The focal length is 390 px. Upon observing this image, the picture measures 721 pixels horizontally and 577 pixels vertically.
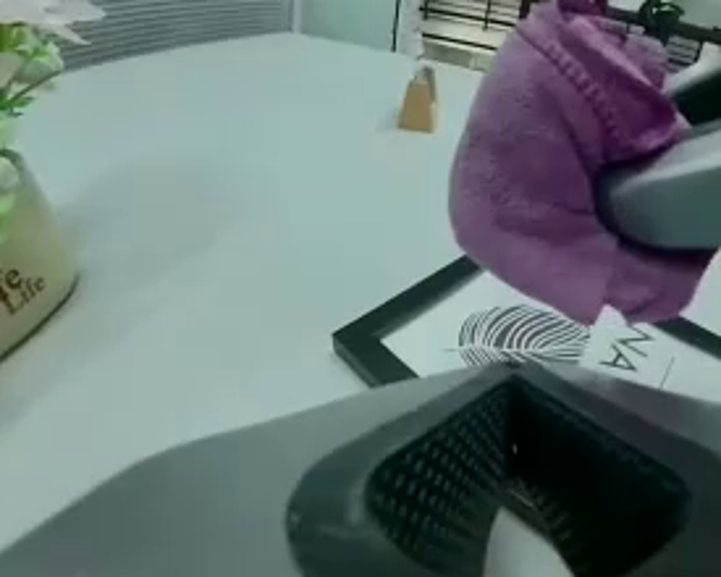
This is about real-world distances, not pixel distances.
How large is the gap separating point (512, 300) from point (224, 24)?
1.593 metres

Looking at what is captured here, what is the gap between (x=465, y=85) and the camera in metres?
0.619

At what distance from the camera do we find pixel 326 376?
20.8cm

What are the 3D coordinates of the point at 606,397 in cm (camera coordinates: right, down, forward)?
(5.6, 3.0, 8.6)

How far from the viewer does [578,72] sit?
0.073 metres

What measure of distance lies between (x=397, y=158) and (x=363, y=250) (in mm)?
152

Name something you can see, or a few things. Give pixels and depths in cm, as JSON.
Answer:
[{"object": "cloth", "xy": [567, 158], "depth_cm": 8.3}]

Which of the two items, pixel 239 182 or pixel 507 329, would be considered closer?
pixel 507 329

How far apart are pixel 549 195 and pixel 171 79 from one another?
0.685 meters

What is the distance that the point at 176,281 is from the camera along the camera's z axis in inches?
10.25

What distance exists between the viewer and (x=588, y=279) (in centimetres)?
9.2

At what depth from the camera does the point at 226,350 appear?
8.73 inches

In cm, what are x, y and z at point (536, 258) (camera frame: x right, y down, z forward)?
(4.4, -0.6, 9.5)

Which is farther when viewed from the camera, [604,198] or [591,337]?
[591,337]

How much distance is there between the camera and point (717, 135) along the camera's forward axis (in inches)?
2.48

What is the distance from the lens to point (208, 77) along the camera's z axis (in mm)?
606

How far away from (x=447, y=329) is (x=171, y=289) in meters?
0.165

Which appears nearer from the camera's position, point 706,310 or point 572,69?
point 572,69
